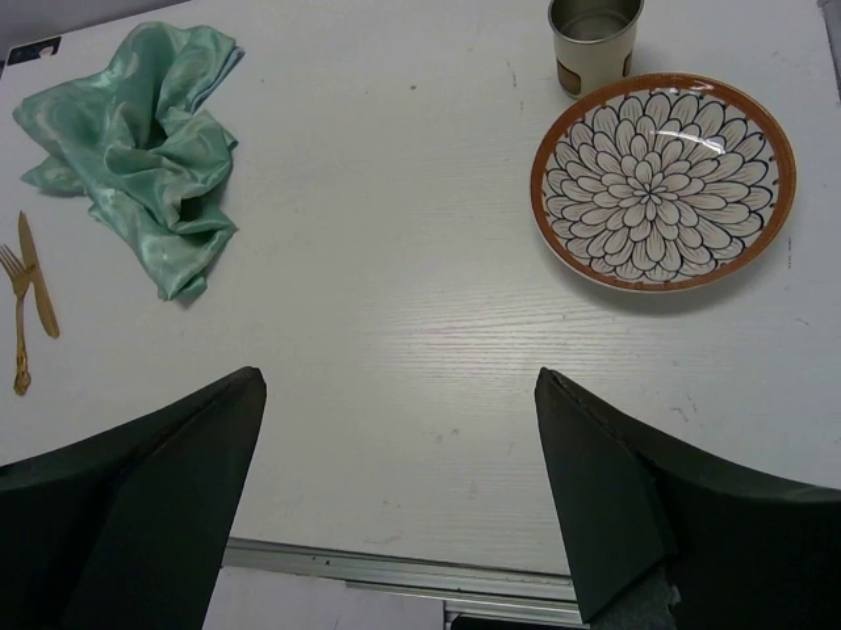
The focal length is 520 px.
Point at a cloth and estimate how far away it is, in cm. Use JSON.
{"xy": [126, 141], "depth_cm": 59.6}
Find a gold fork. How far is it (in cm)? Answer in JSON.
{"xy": [19, 274], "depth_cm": 67.9}
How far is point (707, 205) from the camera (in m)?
0.44
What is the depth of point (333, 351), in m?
0.51
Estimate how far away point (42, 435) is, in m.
0.59
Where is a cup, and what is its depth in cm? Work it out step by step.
Location: (594, 29)
Opposite edges: (555, 49), (631, 49)
Size in the image = 631 - 555 = 76 px
Physical size ≈ 6.5 cm
Depth = focal length × physical size / size in the image = 520 × 6.5 / 76 = 44.5 cm
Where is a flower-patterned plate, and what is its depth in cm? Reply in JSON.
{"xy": [664, 176], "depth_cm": 45.3}
